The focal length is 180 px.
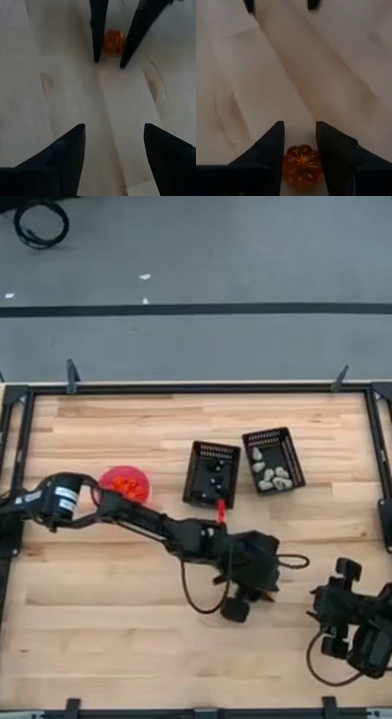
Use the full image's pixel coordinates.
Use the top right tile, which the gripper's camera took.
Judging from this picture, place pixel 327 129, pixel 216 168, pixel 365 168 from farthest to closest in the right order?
pixel 327 129 > pixel 365 168 > pixel 216 168

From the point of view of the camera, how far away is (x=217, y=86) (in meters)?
0.11

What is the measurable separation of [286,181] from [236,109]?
0.05 meters

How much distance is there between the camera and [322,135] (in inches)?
3.67

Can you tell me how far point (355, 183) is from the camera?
62 millimetres

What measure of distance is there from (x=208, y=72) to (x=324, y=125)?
0.258ft

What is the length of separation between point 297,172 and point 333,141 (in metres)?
0.02

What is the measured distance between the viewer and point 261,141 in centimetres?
7.5

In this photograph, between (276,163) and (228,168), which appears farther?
(276,163)

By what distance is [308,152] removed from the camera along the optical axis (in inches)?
3.49

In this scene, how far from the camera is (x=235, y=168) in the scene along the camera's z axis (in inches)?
1.36

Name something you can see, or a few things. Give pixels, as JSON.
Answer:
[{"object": "small orange pumpkin trinket", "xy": [302, 164]}]

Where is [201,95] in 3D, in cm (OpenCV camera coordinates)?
(-5.5, -0.1, 10.3)

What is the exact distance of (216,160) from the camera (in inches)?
3.46

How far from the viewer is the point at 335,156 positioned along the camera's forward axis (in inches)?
3.06

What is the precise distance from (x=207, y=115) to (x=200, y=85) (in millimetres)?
21

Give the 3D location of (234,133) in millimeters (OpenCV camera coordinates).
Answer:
(-33, 19, 95)

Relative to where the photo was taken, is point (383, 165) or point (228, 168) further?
point (383, 165)
